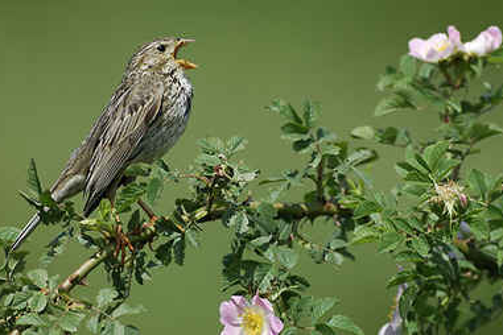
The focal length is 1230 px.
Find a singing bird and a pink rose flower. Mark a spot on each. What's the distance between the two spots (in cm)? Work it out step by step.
Singing bird: pixel (130, 125), depth ~ 81.1 cm
Pink rose flower: pixel (433, 46), depth ~ 75.4 cm
Difference in the image plane ~ 19.7 cm
Depth difference = 81.1 - 75.4 = 5.7 cm
Distance = sqrt(difference in the image plane**2 + depth difference**2) = sqrt(19.7**2 + 5.7**2) = 20.5 cm
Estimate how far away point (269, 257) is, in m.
0.64
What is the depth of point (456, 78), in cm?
75.5
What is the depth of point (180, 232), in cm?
64.3
